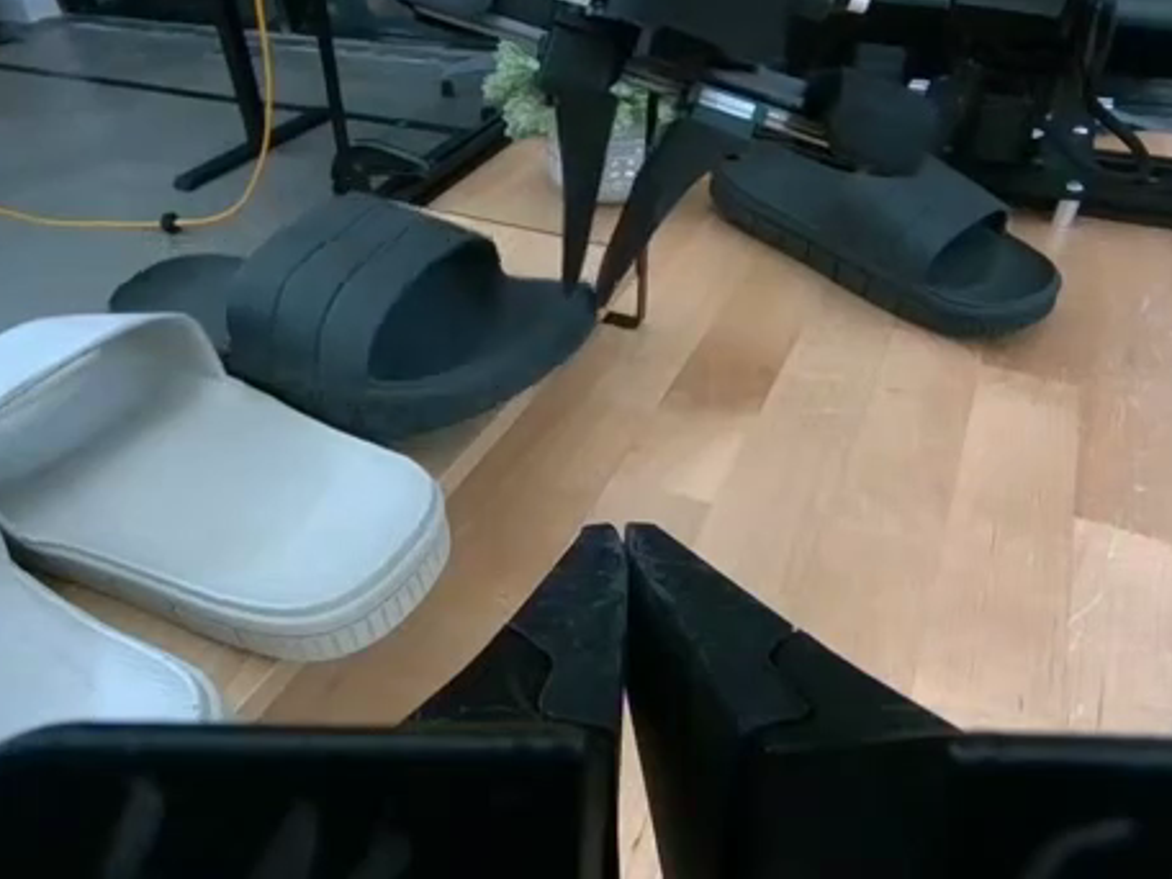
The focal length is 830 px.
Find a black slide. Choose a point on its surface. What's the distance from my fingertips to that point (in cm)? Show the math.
Where the fingertips would meet: pixel (616, 571), depth ≈ 11.0 cm
Black slide: pixel (900, 235), depth ≈ 46.9 cm
Forward = object depth - fingertip depth = 46.9 - 11.0 = 35.9 cm
Right of the fingertips ≈ 19.5 cm
Down from the fingertips ≈ -12.7 cm
Straight-line distance = √(forward² + right² + down²) = √(35.9² + 19.5² + (-12.7)²) = 42.8 cm
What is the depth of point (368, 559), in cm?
25.5
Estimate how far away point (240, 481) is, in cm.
29.2
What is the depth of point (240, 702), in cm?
24.3
